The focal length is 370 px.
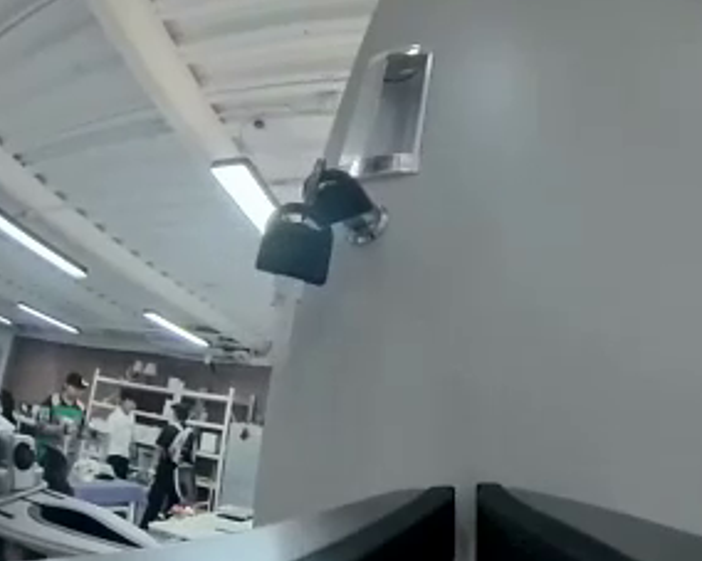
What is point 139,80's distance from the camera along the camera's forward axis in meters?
1.54

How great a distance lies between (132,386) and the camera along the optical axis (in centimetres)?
494.1

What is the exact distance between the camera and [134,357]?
538.0cm

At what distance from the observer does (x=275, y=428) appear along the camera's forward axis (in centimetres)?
15.2

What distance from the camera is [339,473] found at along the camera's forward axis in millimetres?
134

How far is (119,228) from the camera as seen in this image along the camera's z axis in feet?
11.01

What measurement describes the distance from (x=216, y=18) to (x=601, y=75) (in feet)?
5.88

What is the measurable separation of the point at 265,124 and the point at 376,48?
1923 millimetres

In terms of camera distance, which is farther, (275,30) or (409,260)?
(275,30)

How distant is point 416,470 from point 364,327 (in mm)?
58

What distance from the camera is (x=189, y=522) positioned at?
222.4 centimetres

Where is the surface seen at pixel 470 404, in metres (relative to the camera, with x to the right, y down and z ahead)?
(0.040, 0.043, 0.119)

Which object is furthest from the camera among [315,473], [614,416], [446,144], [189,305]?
[189,305]

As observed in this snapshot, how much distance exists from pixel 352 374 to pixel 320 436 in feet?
0.09

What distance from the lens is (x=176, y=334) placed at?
509.3cm

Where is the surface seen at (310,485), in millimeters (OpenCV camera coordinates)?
(-19, 79, 138)

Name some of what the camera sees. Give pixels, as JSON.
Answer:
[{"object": "padlock", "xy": [305, 231]}]

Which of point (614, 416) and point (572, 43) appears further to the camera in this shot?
point (572, 43)
